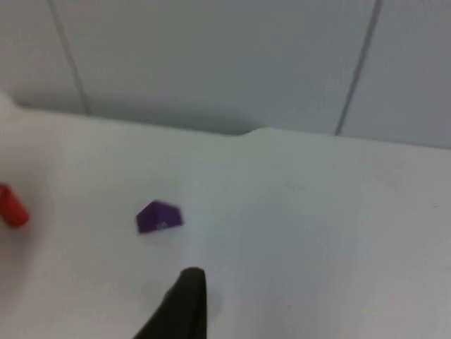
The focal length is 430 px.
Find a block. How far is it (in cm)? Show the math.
Pixel: (158, 217)
Endpoints: (136, 220), (180, 210)
Apparent span = √((180 − 136)² + (220 − 210)²) = 45 px
Actual span ≈ 6.0 cm
Distance = focal length × actual span ÷ apparent span = 430 × 6.0 ÷ 45 = 57.3 cm
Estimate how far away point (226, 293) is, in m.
0.510
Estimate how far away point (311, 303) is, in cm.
50.5
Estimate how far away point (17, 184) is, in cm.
60.7
